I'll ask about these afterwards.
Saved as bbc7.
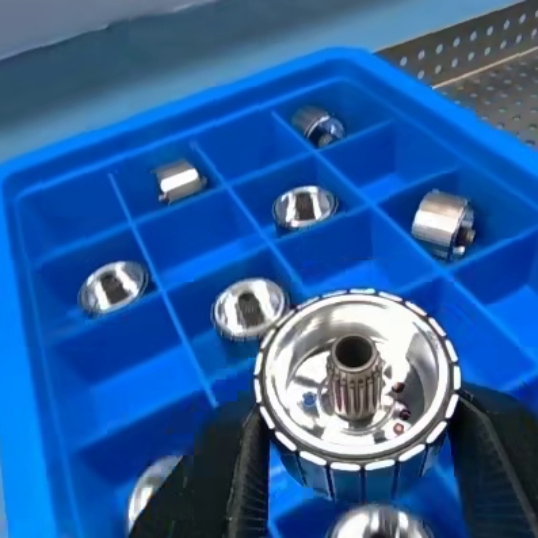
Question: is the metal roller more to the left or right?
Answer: Right.

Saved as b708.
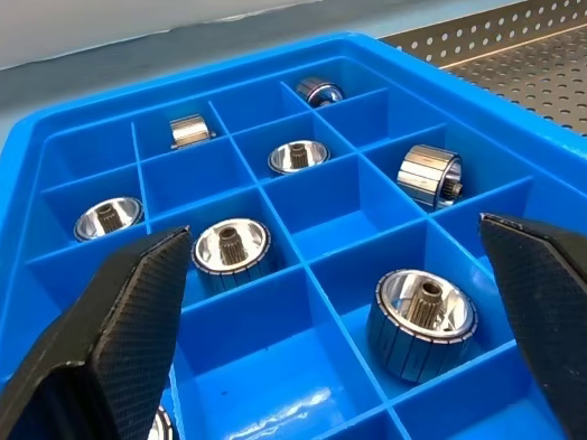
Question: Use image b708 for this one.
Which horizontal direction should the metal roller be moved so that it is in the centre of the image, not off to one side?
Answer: Left.

